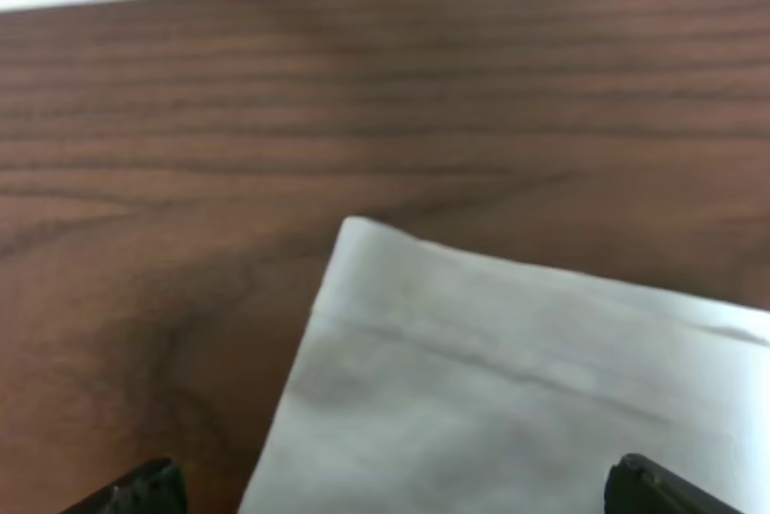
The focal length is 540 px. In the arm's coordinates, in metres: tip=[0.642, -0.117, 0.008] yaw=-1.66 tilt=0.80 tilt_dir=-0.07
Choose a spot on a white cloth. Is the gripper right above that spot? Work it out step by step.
White cloth: pixel (495, 371)
Going straight down, the gripper lands at: (394, 485)
Offset right in the image ≈ 0.020 m
Offset up in the image ≈ 0.022 m
Image right, in the arm's axes = (cos(yaw), sin(yaw)) = (cos(-1.66), sin(-1.66)) = (-0.089, -0.996)
Image up, in the arm's axes = (-sin(yaw), cos(yaw)) = (0.996, -0.089)
Move = offset right × image right + offset up × image up = 0.020 × (-0.089, -0.996) + 0.022 × (0.996, -0.089) = (0.020, -0.022) m
Target = tip + move = (0.642, -0.117) + (0.020, -0.022) = (0.662, -0.139) m
Length of the move = √(0.020² + (-0.022)²) = 0.030 m
Lined up (within 0.02 m)? 0.030 ≥ 0.02, so no
